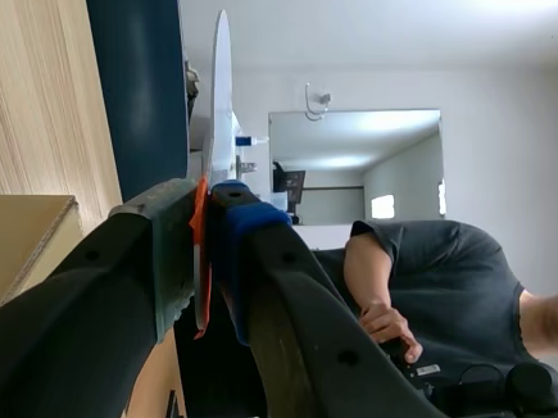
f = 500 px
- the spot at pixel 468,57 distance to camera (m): 2.71
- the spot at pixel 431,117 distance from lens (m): 2.91
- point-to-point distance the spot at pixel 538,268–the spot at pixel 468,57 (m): 1.22
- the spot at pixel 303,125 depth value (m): 3.03
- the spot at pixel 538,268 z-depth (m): 2.83
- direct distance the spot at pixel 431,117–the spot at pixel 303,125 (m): 0.74
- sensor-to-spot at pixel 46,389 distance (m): 0.07
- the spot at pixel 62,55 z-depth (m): 0.42
